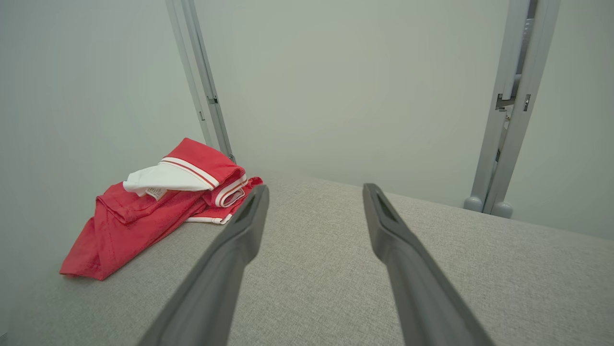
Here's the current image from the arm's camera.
Comparing the point at column 48, row 168 with the garment at pixel column 143, row 216, the nearer to the camera is the garment at pixel column 143, row 216.
Measured point to point, the garment at pixel column 143, row 216 and the point at column 365, row 116 are 587 millimeters apart.
In this photo, of the point at column 365, row 116 and the point at column 435, row 91, the one closer to the camera is the point at column 435, row 91.
The segment joining the point at column 435, row 91 and the point at column 209, row 198 has a length of 561 millimeters.
Depth-wise, the point at column 222, row 51 exceeds the point at column 209, row 198 by 483 millimeters.
The scene depth at the point at column 366, row 102 is 675 millimeters.
From where the picture was taken, the point at column 150, row 159 is about 814 millimeters away.
